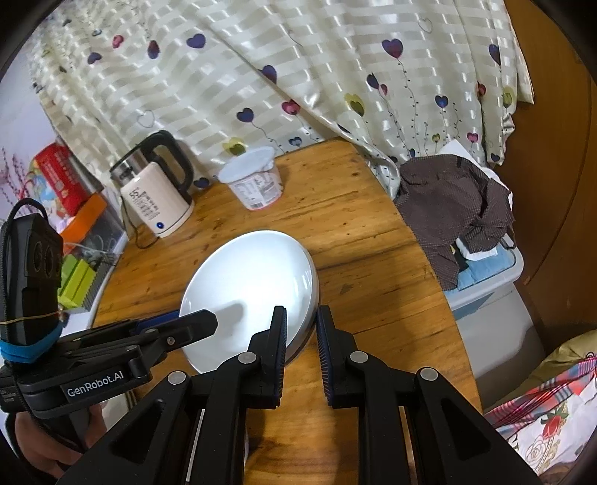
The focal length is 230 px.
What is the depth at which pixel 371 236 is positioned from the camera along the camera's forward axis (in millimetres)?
298

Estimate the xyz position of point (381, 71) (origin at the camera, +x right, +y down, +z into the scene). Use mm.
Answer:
(234, -508, 458)

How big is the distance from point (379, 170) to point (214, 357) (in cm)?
62.2

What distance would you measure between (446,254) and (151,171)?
77.1cm

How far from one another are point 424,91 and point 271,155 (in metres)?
0.546

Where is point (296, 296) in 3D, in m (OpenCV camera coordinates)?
(-0.001, 0.030, 0.156)

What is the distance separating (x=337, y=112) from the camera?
1.746 feet

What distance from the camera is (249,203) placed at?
16.72 inches

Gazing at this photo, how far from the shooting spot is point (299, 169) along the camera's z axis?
494mm

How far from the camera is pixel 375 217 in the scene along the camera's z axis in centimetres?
31.9

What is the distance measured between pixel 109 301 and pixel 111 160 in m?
0.445

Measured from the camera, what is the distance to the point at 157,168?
44.7 centimetres

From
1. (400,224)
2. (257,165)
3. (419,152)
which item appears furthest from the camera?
(419,152)

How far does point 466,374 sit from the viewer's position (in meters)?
0.150

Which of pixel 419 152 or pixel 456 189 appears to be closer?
pixel 456 189

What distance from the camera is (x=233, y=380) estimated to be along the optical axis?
0.065m

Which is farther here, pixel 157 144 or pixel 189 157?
pixel 189 157
